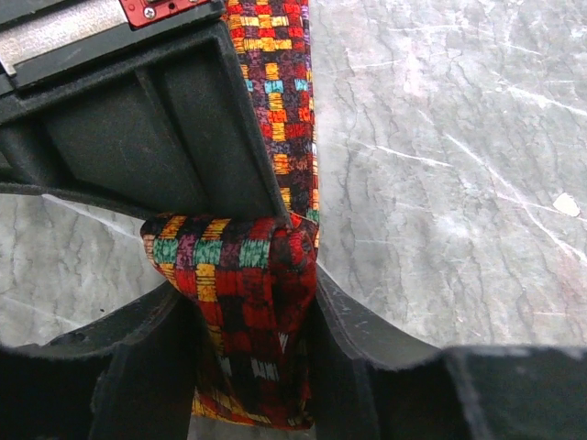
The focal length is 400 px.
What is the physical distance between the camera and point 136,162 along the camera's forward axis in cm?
11.2

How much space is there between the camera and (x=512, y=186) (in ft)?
0.559

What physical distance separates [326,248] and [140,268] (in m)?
0.074

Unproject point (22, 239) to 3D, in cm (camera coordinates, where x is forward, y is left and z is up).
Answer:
(15.5, 11.1, -0.8)

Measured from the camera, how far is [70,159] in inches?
4.25

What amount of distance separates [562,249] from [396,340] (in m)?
0.123

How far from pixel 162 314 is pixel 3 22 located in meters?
0.069

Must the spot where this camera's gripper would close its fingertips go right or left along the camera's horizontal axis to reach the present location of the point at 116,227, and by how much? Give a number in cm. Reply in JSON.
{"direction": "left", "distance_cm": 5.8}

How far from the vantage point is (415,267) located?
0.158m

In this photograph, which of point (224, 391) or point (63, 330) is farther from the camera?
point (63, 330)

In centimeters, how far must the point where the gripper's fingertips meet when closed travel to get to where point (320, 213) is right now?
3.6

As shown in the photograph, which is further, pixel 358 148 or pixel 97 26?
pixel 358 148

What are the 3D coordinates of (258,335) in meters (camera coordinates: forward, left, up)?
(0.108, 0.010, -0.031)

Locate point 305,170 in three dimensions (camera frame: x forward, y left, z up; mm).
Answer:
(160, -5, 20)

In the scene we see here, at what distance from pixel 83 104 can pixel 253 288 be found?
0.066 m

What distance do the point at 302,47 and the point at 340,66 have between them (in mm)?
21

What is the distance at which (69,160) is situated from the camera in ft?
0.354

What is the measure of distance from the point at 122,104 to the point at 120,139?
10 millimetres

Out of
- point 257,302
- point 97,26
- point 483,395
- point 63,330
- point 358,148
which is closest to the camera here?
point 483,395

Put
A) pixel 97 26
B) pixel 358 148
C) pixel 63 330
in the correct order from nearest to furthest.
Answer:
pixel 97 26 → pixel 63 330 → pixel 358 148

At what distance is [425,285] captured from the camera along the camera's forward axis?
156mm

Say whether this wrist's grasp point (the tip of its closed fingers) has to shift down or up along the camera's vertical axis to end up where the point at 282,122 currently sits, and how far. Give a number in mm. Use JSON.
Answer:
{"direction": "up", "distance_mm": 59}

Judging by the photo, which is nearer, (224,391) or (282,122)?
(224,391)

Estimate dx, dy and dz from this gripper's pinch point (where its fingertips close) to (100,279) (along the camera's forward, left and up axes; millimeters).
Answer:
(3, 62, -5)

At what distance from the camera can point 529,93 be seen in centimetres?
18.5

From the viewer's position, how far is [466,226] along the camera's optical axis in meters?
0.164

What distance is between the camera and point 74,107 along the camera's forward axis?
0.333 feet
